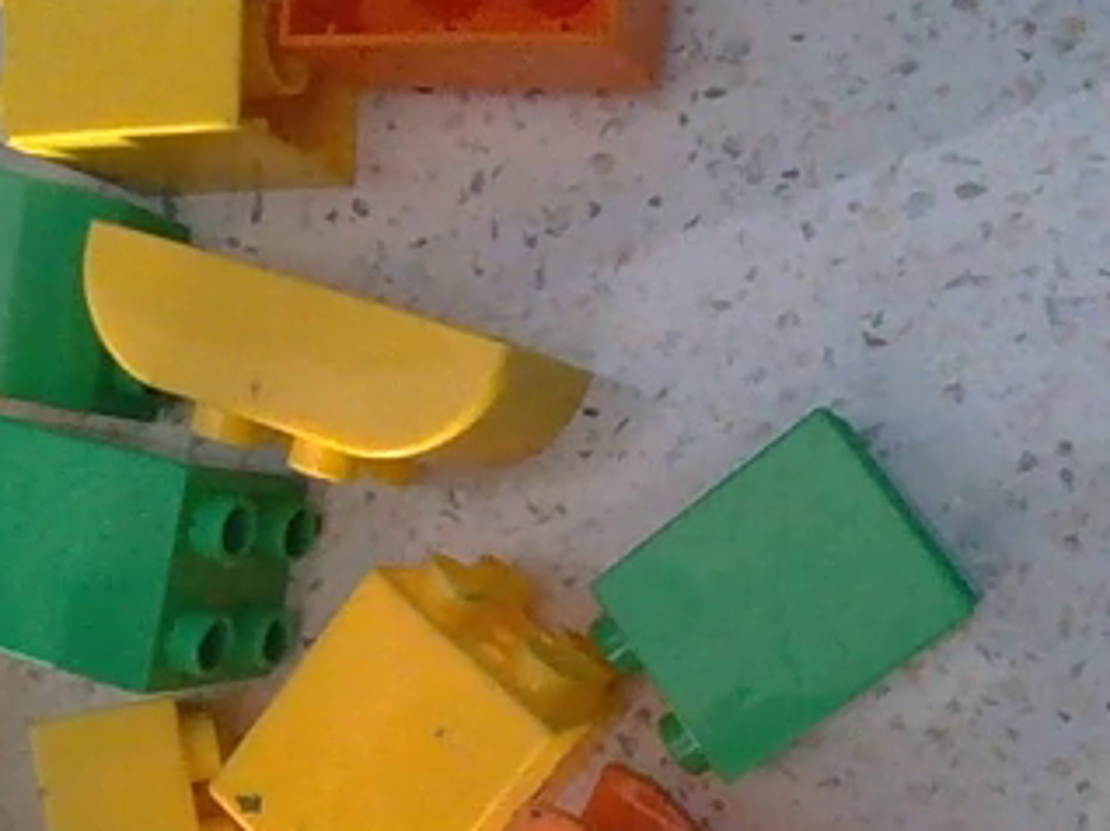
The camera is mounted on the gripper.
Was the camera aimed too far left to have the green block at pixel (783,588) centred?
Yes.
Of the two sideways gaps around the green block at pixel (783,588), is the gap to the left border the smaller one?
No.
